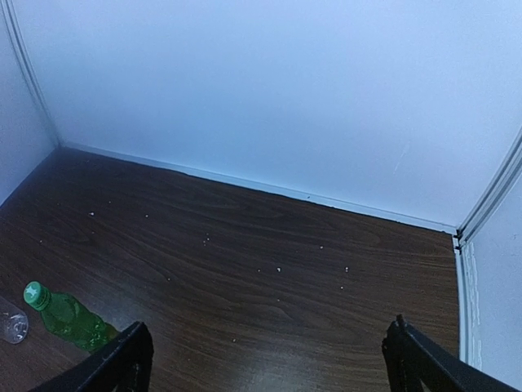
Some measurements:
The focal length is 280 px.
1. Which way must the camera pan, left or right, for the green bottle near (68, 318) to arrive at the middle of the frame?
Left
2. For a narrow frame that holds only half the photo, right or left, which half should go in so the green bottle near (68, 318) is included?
Left
